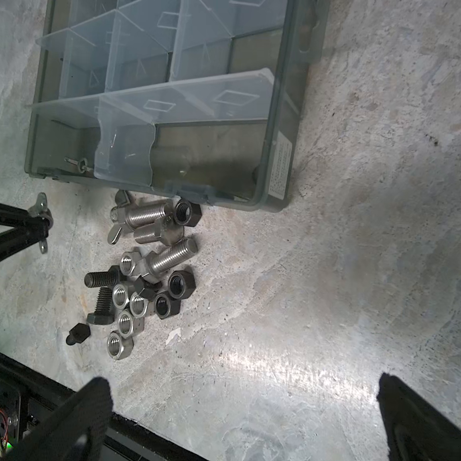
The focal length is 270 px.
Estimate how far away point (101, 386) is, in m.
0.09
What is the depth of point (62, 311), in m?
0.34
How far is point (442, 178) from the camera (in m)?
0.15
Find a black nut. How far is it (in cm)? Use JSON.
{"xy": [181, 285], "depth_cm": 23.4}
